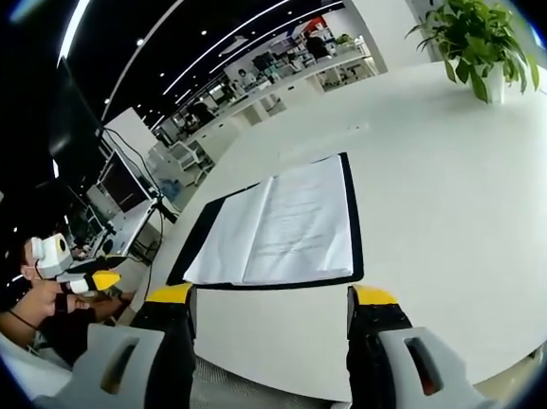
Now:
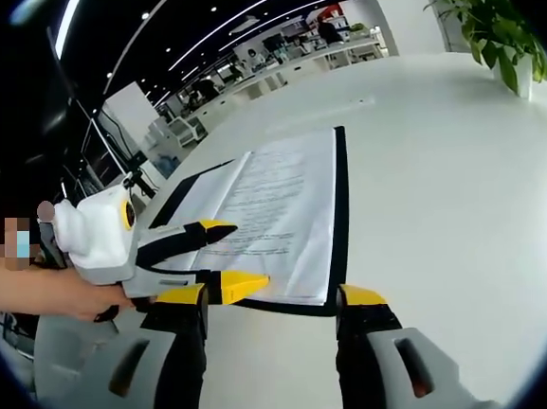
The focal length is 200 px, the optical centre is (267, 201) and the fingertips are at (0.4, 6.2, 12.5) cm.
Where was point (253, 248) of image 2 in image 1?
[295, 248]
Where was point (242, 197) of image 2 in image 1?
[275, 214]
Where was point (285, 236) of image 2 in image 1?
[318, 237]
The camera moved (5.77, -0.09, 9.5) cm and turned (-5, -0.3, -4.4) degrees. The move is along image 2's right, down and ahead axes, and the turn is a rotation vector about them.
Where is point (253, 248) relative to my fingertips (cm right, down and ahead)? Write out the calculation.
In image 1: (295, 248)
Lens distortion: small
Corrected for the turn = (295, 248) rotated by (5, 0.3, 4.4) degrees = (293, 232)
Shift in x = 293 - 253 = 40 px
Pixels from centre = 293 - 267 = 26 px
Depth = (focal length * move right - pixels from centre * move ahead) / shift = (200 * 5.77 - 26 * 9.5) / 40 = (1154 - 247) / 40 = 907 / 40 = 22.7 cm
Right of the camera = (x - centre x) * depth / focal length = (253 - 267) * 22.7 / 200 = -1.6 cm
Down from the camera = (y - centre y) * depth / focal length = (248 - 201) * 22.7 / 200 = 5.3 cm
Offset = (right, down, depth) - fingertips = (-1.6, 5.3, 22.7) - (0.4, 6.2, 12.5) = (-2.0, -0.9, 10.2) cm
Between the fingers? no
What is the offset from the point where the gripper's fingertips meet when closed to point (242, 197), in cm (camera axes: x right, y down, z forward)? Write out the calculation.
In image 1: (275, 214)
Lens distortion: small
Corrected for the turn = (275, 214) rotated by (5, 0.3, 4.4) degrees = (276, 197)
Shift in x = 276 - 242 = 34 px
Pixels from centre = 276 - 267 = 9 px
Depth = (focal length * move right - pixels from centre * move ahead) / shift = (200 * 5.77 - 9 * 9.5) / 34 = (1154 - 85.5) / 34 = 1068.5 / 34 = 31.4 cm
Right of the camera = (x - centre x) * depth / focal length = (242 - 267) * 31.4 / 200 = -3.9 cm
Down from the camera = (y - centre y) * depth / focal length = (197 - 201) * 31.4 / 200 = -0.6 cm
Offset = (right, down, depth) - fingertips = (-3.9, -0.6, 31.4) - (0.4, 6.2, 12.5) = (-4.3, -6.8, 18.9) cm
Between the fingers? no
